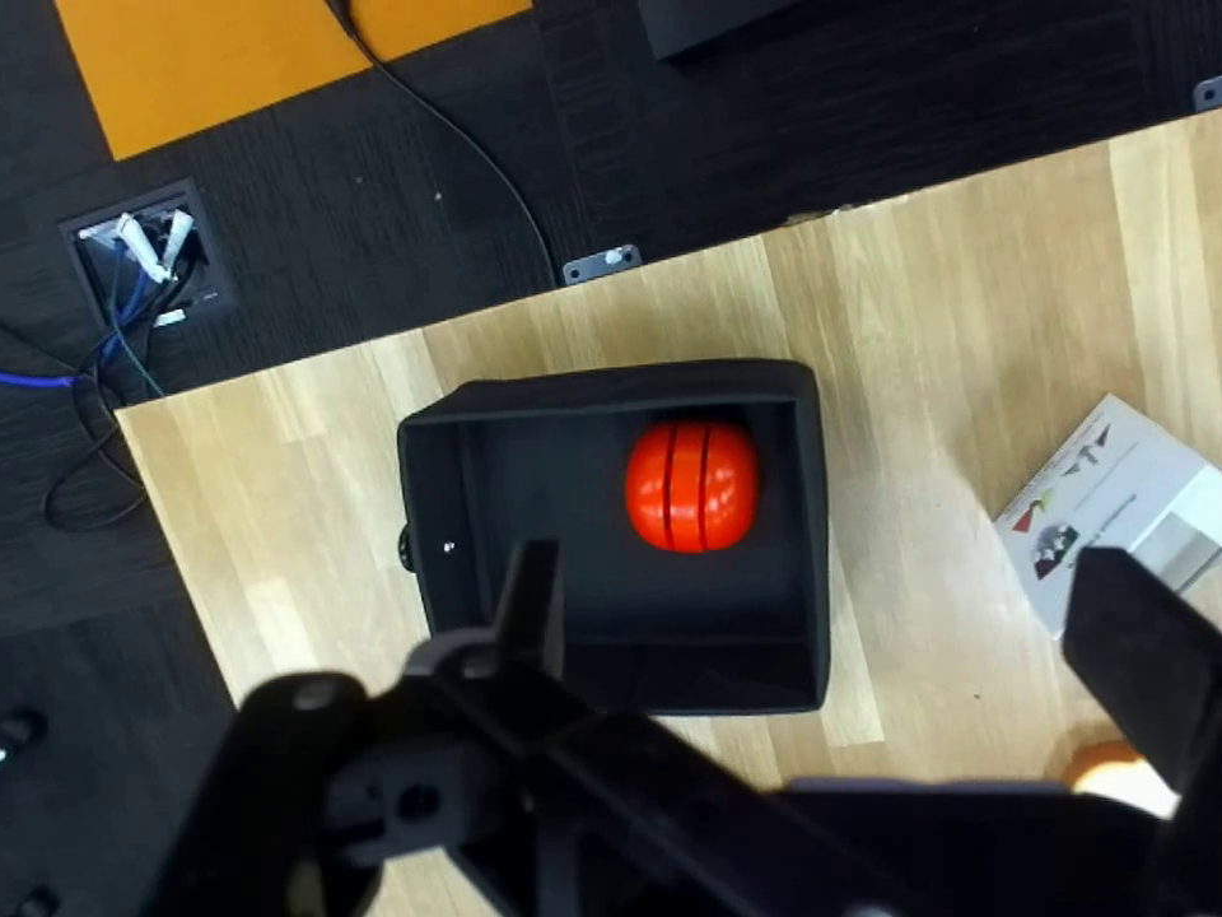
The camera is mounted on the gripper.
The breadth of the tomato is about 5.3 cm.
A straight line from the black box at column 614, row 583 to the tomato at column 691, row 488 would be 9.4 cm long.
Seen from the camera, the black box lies at a depth of 44.1 cm.
Along the camera's viewing axis, the tomato is 36.7 cm out.
